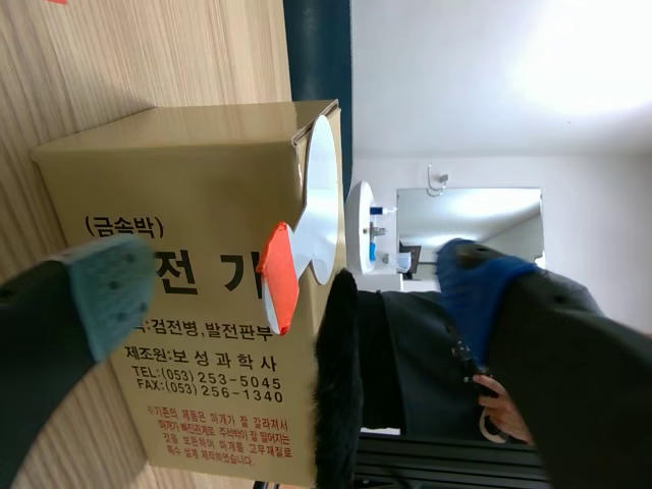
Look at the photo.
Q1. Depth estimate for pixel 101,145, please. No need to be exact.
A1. roughly 15 cm

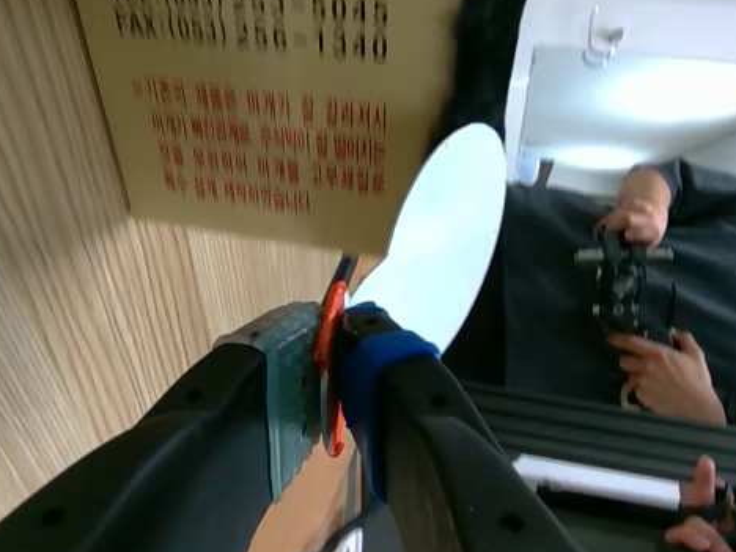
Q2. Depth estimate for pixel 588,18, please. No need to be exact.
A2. roughly 261 cm

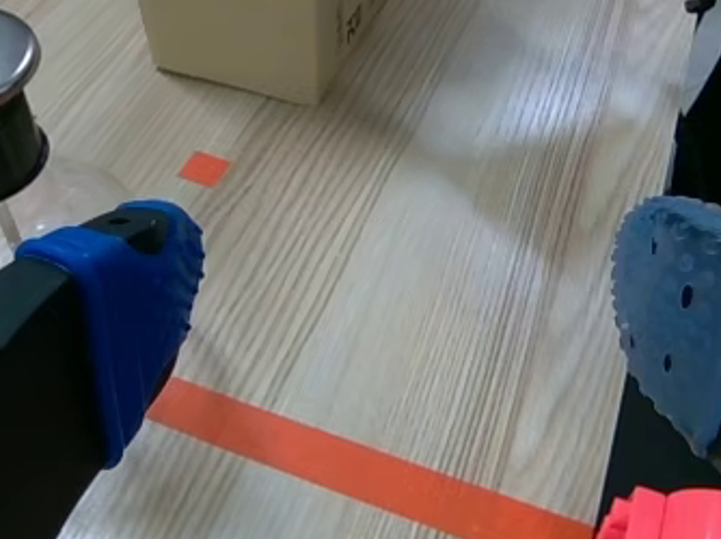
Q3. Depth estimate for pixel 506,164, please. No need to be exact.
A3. roughly 40 cm

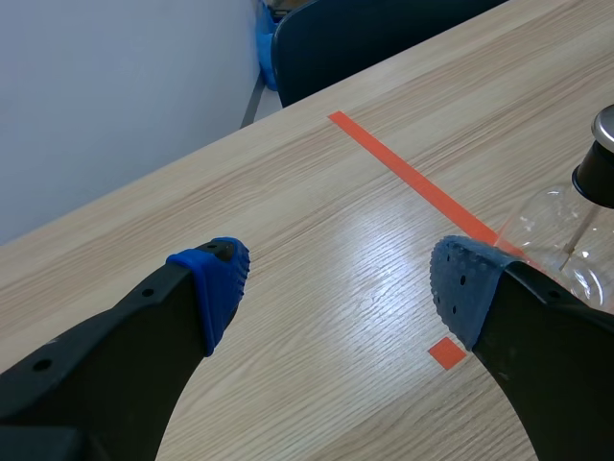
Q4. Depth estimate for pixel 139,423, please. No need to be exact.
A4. roughly 8 cm

